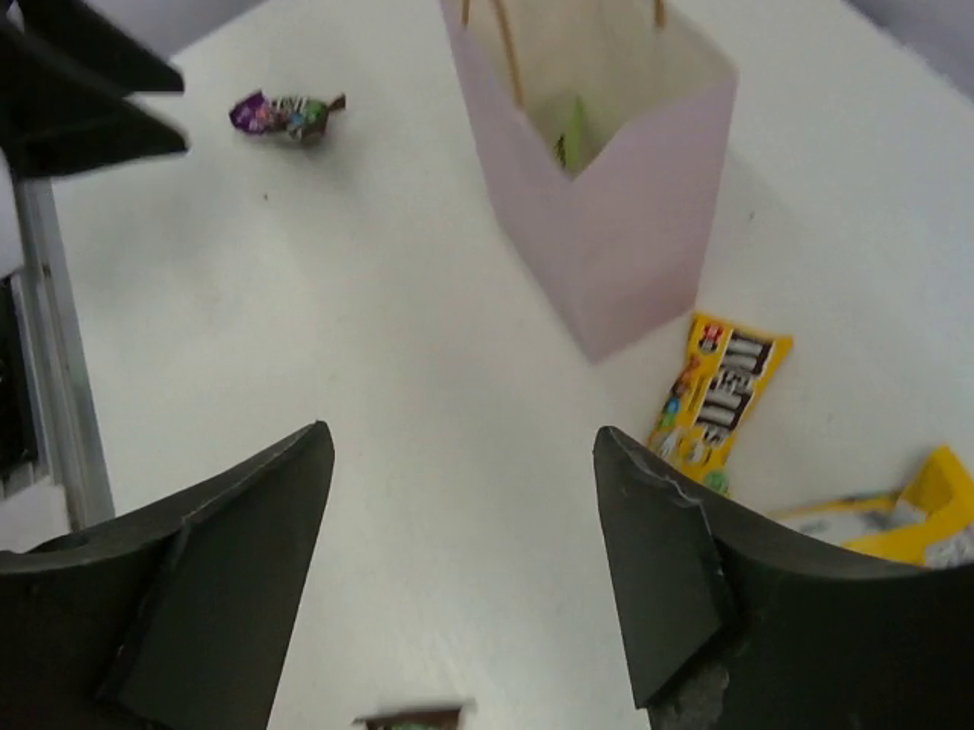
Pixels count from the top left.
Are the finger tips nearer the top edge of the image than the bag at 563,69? no
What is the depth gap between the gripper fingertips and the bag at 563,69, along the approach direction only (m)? approximately 0.289 m
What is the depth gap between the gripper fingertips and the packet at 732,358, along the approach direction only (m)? approximately 0.162 m
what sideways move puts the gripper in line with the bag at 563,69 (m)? right 0.051 m
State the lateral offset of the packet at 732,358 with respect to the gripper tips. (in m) right 0.159 m
